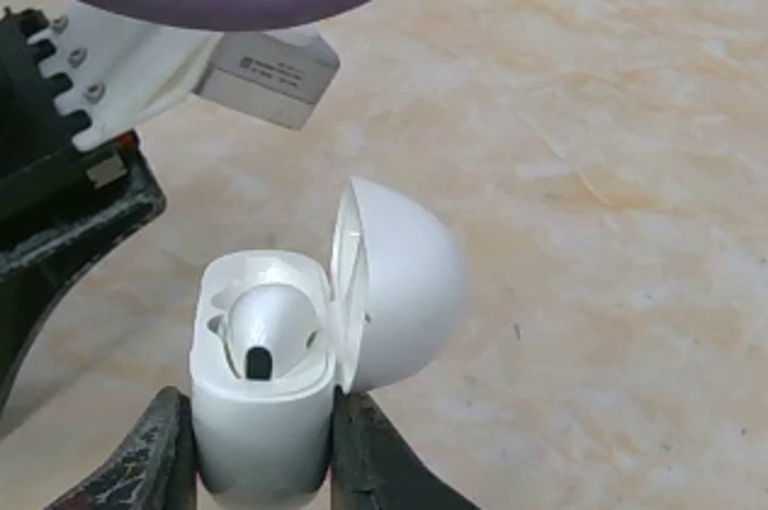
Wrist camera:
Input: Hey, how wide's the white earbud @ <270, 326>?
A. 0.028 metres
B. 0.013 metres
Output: B. 0.013 metres
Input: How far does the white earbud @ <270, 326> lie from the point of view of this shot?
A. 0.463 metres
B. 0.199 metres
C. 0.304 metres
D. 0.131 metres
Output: D. 0.131 metres
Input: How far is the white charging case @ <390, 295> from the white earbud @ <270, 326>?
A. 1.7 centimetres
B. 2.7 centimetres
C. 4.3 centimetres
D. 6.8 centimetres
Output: A. 1.7 centimetres
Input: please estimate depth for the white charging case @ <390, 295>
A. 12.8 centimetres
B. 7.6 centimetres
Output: A. 12.8 centimetres
